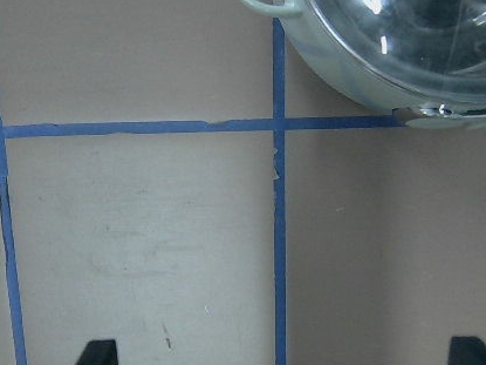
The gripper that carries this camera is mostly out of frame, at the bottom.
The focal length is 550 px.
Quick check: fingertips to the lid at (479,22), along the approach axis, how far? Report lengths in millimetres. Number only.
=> 260
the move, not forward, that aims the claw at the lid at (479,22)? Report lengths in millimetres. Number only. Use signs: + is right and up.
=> [149, 128]
